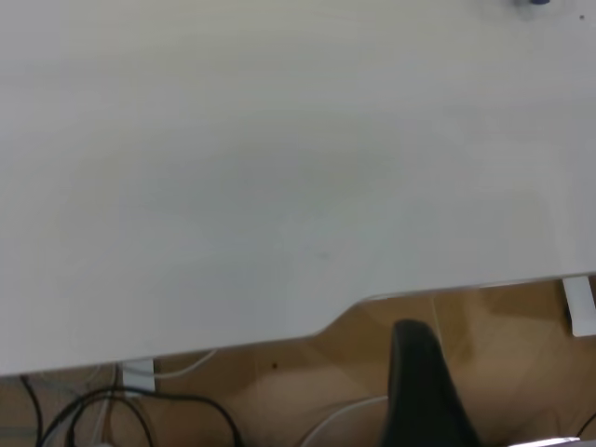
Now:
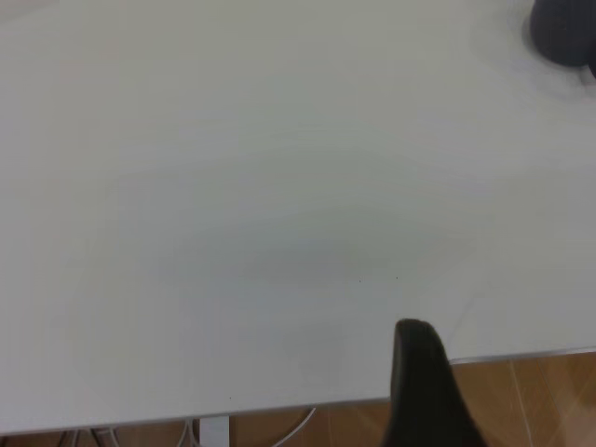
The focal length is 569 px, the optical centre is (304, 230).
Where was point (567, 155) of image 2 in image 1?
[494, 84]
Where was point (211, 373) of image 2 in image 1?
[122, 316]
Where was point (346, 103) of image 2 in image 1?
[268, 18]
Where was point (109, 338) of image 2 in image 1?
[4, 280]
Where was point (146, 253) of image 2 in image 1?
[43, 186]
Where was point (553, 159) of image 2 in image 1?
[480, 89]
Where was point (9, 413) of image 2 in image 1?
out of view
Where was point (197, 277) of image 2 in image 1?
[103, 213]
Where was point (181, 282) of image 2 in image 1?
[84, 218]
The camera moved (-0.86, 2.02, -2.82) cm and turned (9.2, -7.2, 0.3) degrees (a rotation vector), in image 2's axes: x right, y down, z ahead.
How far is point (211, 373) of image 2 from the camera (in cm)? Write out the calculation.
Same point in image 1: (122, 316)
Lens distortion: small
Without the rotation = (122, 316) rotated by (-9.2, 7.2, -0.3) degrees = (194, 409)
Parallax in y = 409 − 373 = 36 px
Pixels from centre = 409 − 230 = 179 px
Depth = (focal length × move down − pixels from centre × move ahead) / parallax = (569 × 2.02 − 179 × (-2.82)) / 36 = (1149.38 − (-504.78)) / 36 = 1654.16 / 36 = 45.9 cm
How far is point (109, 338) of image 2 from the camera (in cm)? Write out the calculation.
Same point in image 1: (4, 280)
Lens distortion: small
Without the rotation = (4, 280) rotated by (-9.2, 7.2, -0.3) degrees = (84, 370)
Parallax in y = 370 − 338 = 32 px
Pixels from centre = 370 − 230 = 140 px
Depth = (focal length × move down − pixels from centre × move ahead) / parallax = (569 × 2.02 − 140 × (-2.82)) / 32 = (1149.38 − (-394.8)) / 32 = 1544.18 / 32 = 48.3 cm
